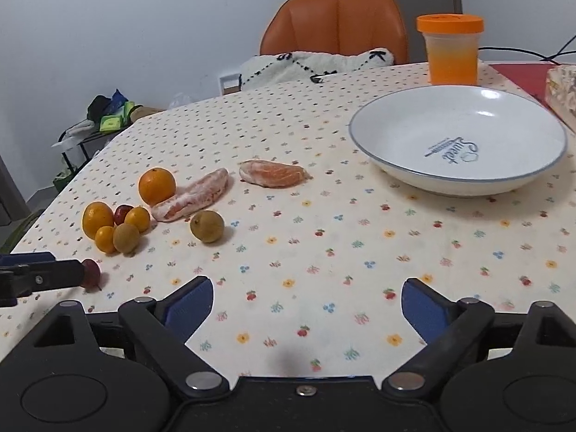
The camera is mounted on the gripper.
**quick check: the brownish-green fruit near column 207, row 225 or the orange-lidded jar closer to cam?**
the brownish-green fruit

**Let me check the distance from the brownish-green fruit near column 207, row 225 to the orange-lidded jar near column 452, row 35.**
15.7 in

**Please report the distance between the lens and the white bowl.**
12.7 in

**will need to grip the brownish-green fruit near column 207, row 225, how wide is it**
1.1 in

